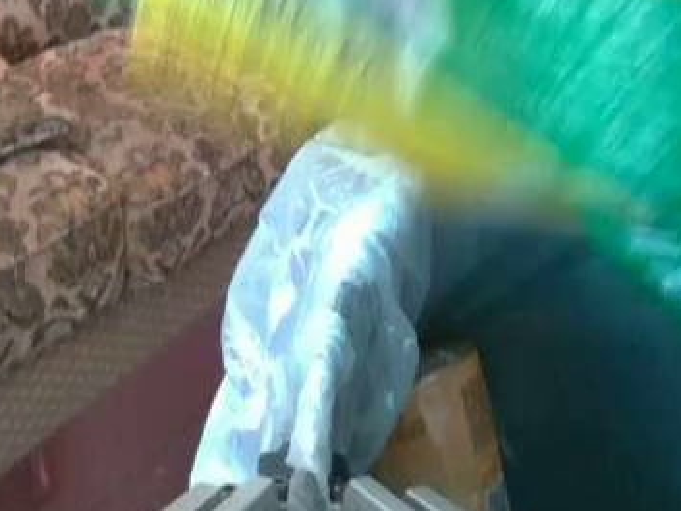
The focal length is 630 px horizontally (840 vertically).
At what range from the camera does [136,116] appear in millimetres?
1330

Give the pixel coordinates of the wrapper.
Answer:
(568, 83)

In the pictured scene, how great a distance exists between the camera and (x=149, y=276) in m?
1.238

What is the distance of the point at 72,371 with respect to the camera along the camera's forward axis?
3.734 ft

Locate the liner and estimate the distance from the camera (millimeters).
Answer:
(317, 315), 221 millimeters

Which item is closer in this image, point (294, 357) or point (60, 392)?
point (294, 357)

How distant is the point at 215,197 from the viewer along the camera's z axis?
132.0cm

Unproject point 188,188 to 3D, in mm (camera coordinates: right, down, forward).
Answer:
(-313, -104, 1257)

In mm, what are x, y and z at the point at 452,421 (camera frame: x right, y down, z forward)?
(51, 58, 300)

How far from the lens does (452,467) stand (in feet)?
0.980

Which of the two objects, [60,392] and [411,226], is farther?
[60,392]

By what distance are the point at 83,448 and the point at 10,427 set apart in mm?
456

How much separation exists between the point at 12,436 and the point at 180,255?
414 mm

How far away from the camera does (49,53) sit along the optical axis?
5.006 feet

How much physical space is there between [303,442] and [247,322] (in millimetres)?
62

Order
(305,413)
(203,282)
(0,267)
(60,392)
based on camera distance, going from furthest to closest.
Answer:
(203,282) > (60,392) > (0,267) > (305,413)

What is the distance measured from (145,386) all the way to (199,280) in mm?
561

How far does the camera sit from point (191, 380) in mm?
791

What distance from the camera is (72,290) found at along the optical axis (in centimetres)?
108.8
